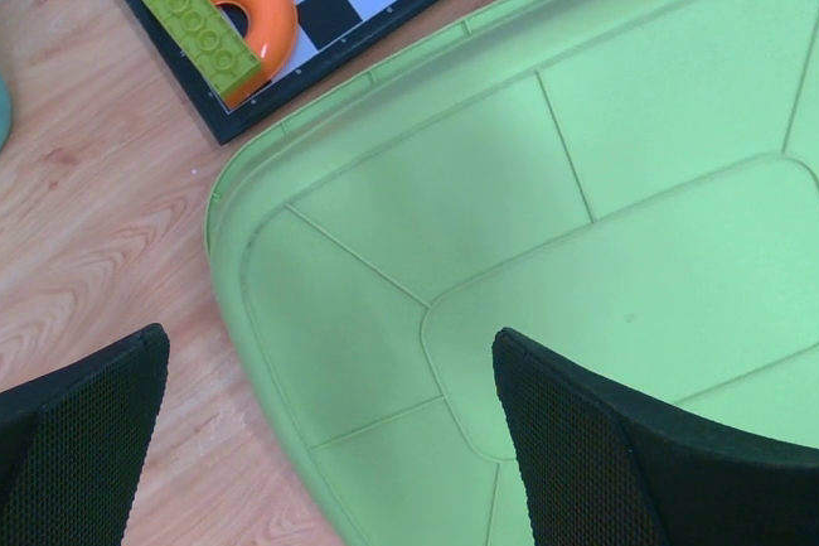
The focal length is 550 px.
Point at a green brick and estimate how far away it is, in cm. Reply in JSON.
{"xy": [197, 25], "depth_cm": 33.4}
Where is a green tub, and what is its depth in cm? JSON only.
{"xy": [571, 179], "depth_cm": 20.8}
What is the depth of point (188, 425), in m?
0.36
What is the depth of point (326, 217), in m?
0.21
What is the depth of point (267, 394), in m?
0.24
